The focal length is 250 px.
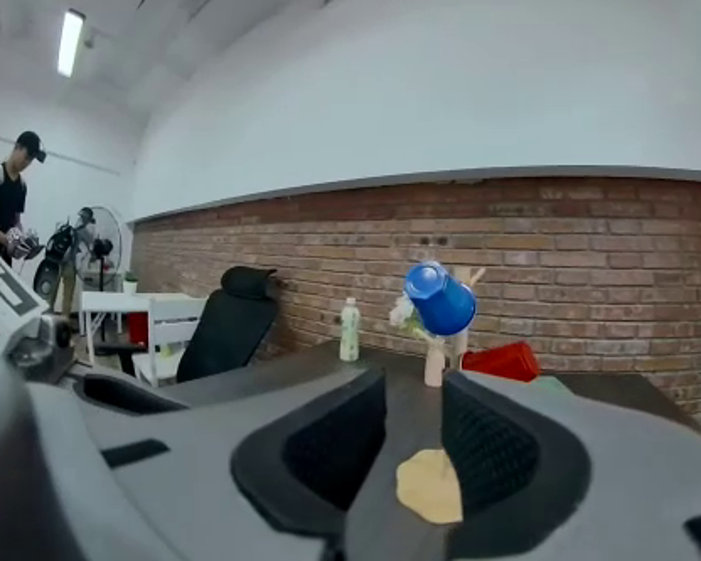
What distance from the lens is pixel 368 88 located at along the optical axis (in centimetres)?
92.3

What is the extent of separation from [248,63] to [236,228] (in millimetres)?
1328

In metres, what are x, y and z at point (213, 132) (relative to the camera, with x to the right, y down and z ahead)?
(-1.125, -1.100, 1.737)

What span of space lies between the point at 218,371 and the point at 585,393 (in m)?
1.37

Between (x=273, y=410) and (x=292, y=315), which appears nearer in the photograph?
(x=273, y=410)

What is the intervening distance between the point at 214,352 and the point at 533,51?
183.0 centimetres

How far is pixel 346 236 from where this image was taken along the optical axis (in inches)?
44.95

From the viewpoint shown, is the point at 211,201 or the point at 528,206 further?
the point at 211,201

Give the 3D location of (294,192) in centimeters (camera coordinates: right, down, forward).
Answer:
(-29.3, -42.9, 123.6)

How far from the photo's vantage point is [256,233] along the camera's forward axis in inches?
60.08

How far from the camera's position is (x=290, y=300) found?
4.409 feet

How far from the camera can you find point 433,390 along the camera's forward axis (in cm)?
66.3

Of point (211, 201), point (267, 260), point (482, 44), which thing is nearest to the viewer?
point (482, 44)

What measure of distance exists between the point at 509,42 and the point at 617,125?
0.51m

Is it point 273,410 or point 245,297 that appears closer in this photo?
point 273,410

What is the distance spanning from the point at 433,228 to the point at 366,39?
103.1 cm

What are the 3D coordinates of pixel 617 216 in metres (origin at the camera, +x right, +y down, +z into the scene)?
(0.861, -0.186, 0.523)

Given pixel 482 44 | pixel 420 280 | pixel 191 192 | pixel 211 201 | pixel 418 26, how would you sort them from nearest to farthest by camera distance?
pixel 420 280
pixel 482 44
pixel 418 26
pixel 211 201
pixel 191 192

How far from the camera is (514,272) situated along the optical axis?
2.433ft

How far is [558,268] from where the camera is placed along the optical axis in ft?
2.15

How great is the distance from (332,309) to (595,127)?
1.24 meters

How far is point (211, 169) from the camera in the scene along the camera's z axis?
5.502 ft

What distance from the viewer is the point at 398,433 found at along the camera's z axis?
0.48 m
